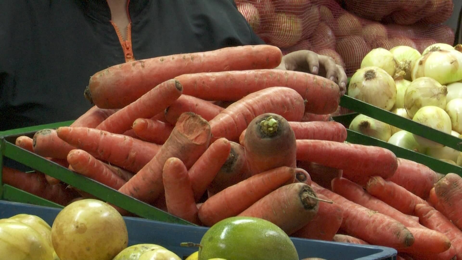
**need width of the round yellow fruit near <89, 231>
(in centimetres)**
About 6.9 cm.

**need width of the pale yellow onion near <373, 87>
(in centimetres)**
About 8.8 cm.

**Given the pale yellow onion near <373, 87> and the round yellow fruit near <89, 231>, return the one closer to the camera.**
The round yellow fruit.

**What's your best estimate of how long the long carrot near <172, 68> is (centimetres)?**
About 24.2 cm.

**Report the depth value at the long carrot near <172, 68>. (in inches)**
About 33.1 in.

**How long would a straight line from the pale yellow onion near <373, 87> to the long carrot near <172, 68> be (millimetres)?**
About 489 mm.

